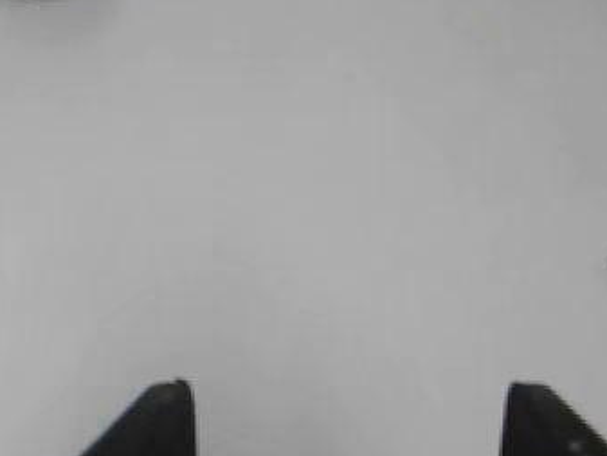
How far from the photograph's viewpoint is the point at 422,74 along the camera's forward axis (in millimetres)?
423

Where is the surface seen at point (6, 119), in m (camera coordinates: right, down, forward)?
(-0.123, -0.045, 0.370)

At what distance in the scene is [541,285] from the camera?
39.8 cm

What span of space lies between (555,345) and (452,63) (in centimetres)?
14.3

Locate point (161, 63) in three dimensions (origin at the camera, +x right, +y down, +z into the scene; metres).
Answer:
(-0.063, -0.073, 0.395)

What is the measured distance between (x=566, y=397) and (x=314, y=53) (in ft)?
0.630

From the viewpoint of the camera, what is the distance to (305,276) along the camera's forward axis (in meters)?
0.375

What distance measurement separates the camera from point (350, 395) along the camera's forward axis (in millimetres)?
362

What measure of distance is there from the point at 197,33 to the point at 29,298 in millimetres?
141

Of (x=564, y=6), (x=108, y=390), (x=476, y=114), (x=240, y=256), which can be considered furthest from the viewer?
(x=564, y=6)

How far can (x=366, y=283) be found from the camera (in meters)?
0.380

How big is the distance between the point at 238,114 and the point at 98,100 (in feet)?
0.198

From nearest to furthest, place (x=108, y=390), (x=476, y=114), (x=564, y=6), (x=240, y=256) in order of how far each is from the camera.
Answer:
(x=108, y=390), (x=240, y=256), (x=476, y=114), (x=564, y=6)

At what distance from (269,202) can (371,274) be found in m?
0.054

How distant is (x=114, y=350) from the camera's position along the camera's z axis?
0.347 meters

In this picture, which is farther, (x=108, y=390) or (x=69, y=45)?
(x=69, y=45)

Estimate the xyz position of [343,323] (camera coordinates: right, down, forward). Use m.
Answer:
(0.017, 0.040, 0.371)

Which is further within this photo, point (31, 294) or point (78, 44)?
point (78, 44)

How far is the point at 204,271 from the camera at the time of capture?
0.366 metres

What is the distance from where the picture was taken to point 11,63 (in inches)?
14.94

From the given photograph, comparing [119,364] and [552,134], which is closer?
[119,364]

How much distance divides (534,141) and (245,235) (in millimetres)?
151

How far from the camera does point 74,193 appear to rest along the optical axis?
1.199ft
